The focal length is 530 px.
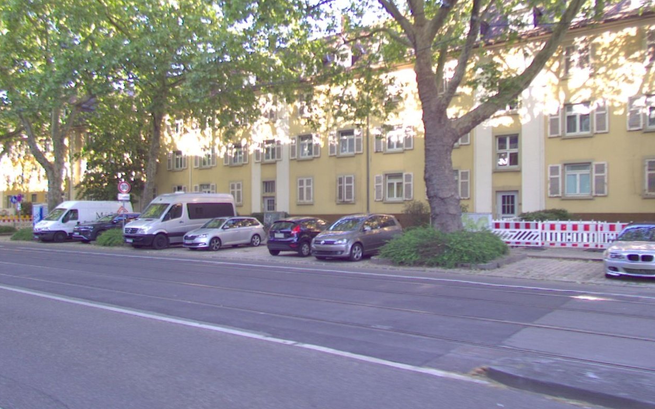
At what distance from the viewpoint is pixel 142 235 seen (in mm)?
23311

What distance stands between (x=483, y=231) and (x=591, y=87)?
11.5 metres

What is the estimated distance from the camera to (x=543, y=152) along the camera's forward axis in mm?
26622

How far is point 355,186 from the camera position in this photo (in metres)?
33.3

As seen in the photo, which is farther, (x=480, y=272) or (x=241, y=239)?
(x=241, y=239)

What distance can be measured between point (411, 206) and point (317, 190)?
841cm

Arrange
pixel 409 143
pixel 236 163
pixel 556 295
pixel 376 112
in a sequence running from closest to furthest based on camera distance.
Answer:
1. pixel 556 295
2. pixel 376 112
3. pixel 409 143
4. pixel 236 163

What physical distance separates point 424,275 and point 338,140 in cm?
2237

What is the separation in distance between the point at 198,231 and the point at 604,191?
62.0ft

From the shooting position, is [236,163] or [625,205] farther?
[236,163]

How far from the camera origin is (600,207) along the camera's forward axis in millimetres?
25123

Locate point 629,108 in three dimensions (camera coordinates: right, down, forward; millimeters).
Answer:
(13878, -4315, 24470)

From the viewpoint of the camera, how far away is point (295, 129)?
36.3m

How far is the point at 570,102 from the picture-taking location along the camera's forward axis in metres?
26.0

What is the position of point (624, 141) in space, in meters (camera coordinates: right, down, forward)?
(13.71, -2.85, 24.58)

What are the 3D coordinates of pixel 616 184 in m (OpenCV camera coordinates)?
(13.48, -0.88, 24.74)

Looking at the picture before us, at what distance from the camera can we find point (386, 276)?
39.8 feet

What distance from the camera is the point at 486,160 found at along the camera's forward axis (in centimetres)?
2820

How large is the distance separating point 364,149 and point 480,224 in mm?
14840

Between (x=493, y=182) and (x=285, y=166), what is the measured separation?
14616 mm

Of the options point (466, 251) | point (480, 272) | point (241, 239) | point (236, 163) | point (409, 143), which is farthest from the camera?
point (236, 163)

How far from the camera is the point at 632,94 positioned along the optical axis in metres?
24.4

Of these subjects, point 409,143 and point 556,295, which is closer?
point 556,295
